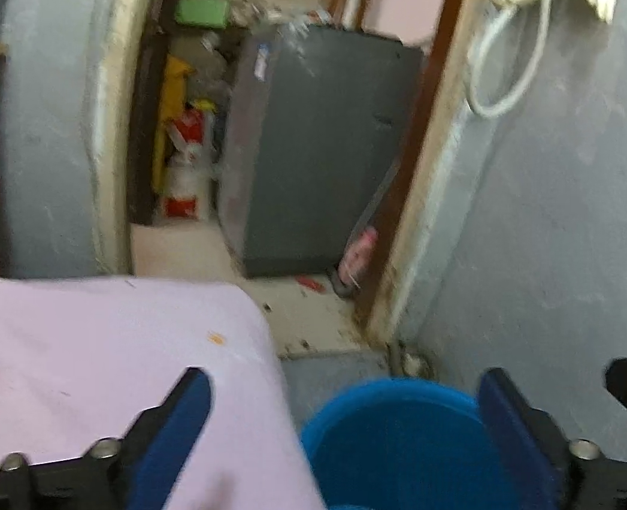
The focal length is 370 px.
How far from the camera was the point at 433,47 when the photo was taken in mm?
771

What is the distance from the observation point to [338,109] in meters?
1.05

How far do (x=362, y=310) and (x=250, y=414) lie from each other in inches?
35.90

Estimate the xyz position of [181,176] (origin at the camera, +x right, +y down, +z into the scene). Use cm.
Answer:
(-57.2, -34.0, 149.1)

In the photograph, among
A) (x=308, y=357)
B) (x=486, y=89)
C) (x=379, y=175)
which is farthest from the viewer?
(x=379, y=175)

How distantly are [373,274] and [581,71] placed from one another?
2.503 feet

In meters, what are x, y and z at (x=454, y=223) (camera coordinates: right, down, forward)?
(0.357, -0.082, 0.888)

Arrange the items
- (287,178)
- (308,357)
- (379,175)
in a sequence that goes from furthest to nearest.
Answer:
(379,175) > (287,178) > (308,357)

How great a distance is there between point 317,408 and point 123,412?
2.339 ft

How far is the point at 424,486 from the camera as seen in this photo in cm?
40.4

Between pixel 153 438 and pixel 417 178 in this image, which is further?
pixel 417 178

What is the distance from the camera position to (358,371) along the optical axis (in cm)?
96.2

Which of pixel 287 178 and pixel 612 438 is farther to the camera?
pixel 287 178

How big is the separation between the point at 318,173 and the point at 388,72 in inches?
15.55

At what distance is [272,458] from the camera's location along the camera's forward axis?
184mm

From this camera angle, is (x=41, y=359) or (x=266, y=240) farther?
(x=266, y=240)

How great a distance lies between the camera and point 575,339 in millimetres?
558

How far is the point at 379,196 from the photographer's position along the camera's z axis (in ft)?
3.95

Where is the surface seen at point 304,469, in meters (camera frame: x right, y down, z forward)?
(-0.007, 0.124, 0.188)

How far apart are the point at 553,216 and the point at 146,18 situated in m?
0.89

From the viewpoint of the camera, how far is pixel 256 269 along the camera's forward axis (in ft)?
4.09

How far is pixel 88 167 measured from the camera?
0.58 meters

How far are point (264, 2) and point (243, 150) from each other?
1024mm
